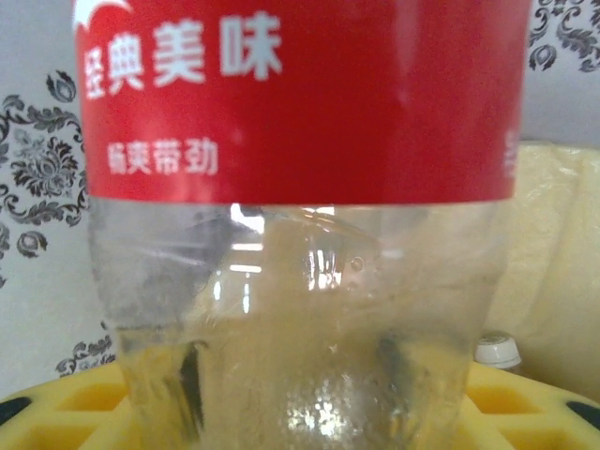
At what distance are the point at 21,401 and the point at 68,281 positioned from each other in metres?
0.171

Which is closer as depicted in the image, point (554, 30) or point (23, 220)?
point (23, 220)

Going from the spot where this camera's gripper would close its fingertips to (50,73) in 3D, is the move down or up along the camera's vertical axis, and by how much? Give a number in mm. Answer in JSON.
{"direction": "up", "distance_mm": 109}

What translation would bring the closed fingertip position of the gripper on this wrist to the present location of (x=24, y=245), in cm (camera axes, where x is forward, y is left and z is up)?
(9.3, 13.8, 2.6)

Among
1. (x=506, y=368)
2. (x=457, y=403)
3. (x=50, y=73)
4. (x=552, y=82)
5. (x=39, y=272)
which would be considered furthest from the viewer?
(x=506, y=368)

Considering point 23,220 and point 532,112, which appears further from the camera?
point 532,112

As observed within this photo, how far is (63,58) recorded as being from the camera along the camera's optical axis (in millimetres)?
179

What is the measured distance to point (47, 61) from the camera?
0.570 feet

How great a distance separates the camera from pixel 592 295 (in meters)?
0.213

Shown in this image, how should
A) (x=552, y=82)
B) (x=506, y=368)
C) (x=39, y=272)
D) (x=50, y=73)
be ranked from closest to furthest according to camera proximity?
1. (x=50, y=73)
2. (x=39, y=272)
3. (x=552, y=82)
4. (x=506, y=368)

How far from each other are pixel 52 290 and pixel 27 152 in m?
0.077

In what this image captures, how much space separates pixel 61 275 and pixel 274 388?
21.1 centimetres

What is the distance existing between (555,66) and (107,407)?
10.85 inches

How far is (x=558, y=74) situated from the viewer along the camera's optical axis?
220mm

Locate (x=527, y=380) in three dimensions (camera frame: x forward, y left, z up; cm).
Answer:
(7.2, -4.6, -3.0)

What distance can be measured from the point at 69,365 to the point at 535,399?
0.251 metres

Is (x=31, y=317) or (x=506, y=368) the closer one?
(x=31, y=317)

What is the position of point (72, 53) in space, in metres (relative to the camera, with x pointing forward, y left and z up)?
(0.182, 0.110, 0.087)

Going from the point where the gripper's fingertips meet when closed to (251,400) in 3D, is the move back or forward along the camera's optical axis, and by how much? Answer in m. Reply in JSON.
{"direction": "back", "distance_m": 0.053}

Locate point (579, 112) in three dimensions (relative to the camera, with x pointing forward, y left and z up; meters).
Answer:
(0.228, -0.179, 0.072)

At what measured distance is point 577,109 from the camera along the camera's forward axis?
0.227 m

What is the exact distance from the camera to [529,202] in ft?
0.654

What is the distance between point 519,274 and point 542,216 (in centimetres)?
4.9

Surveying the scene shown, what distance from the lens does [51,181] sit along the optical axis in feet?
0.623

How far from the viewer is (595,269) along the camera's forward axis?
204 mm

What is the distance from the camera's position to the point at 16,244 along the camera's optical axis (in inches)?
7.22

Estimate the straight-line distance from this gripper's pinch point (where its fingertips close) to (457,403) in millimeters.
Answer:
41
